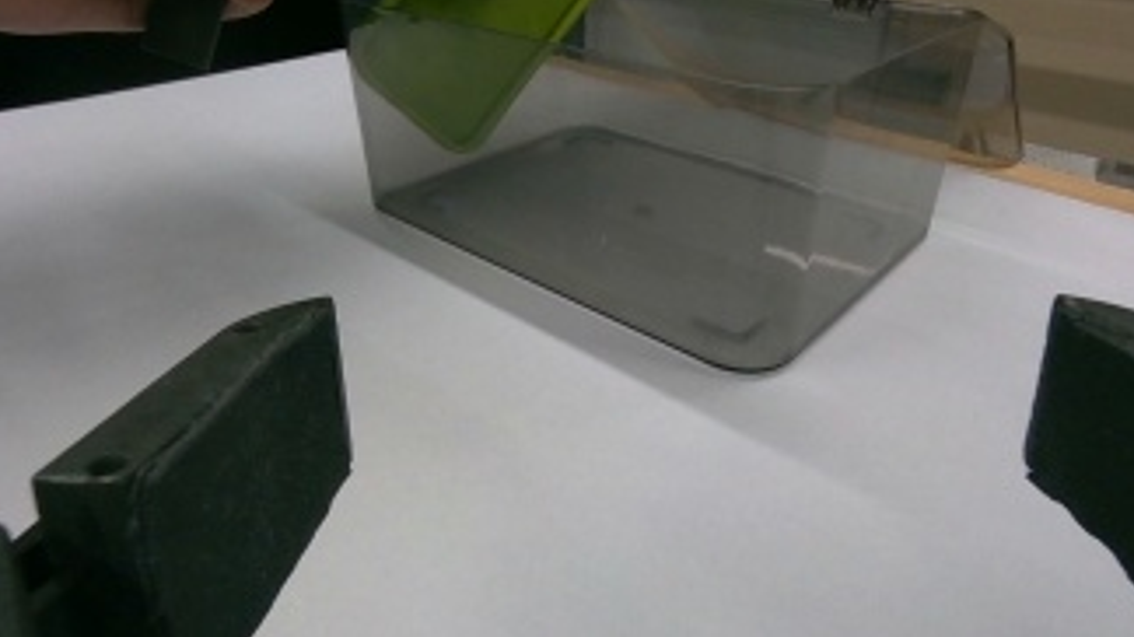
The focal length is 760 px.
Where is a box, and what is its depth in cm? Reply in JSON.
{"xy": [698, 180], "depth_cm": 23.4}
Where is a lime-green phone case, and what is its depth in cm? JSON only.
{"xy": [449, 54], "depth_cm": 28.6}
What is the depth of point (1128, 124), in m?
1.265
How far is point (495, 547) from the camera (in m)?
0.194
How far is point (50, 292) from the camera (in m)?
0.297
